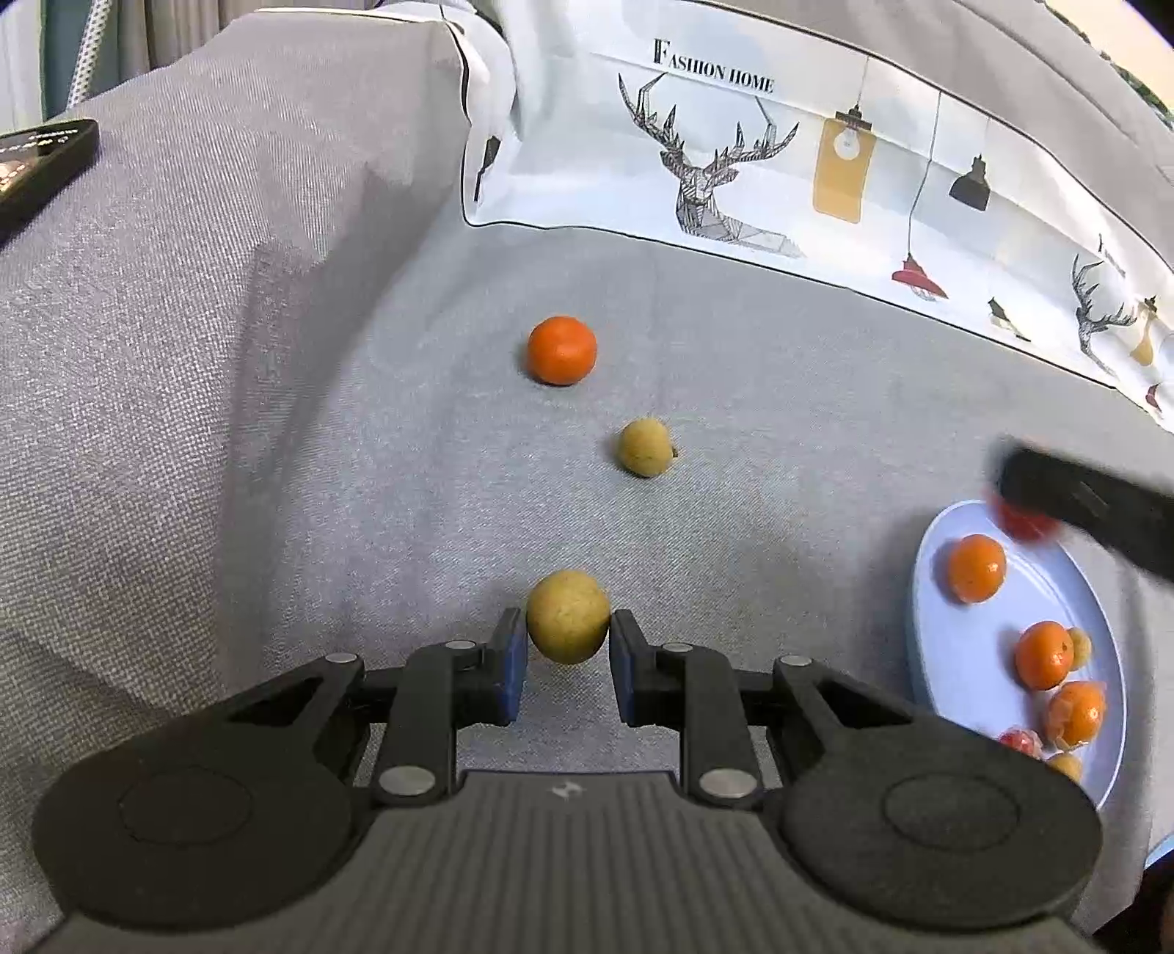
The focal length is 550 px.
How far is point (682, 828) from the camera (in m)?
0.05
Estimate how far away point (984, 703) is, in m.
0.20
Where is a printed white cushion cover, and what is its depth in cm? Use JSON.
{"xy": [808, 177], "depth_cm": 46.1}
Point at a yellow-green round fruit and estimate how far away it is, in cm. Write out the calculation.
Location: (567, 615)
Endpoints: (568, 569), (568, 665)
Size in the image = 665 - 569 = 96 px
Actual size ≈ 2.7 cm
Distance from the camera = focal length × actual size / size in the image = 550 × 2.7 / 96 = 15.5 cm
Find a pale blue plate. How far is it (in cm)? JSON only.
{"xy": [947, 639], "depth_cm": 22.4}
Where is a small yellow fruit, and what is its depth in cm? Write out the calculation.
Location: (644, 446)
Endpoints: (633, 421), (654, 477)
Size in the image = √((654 - 633)² + (477 - 421)²) = 60 px
Actual size ≈ 2.8 cm
Distance from the camera = focal length × actual size / size in the image = 550 × 2.8 / 60 = 25.7 cm
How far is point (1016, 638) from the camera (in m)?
0.23
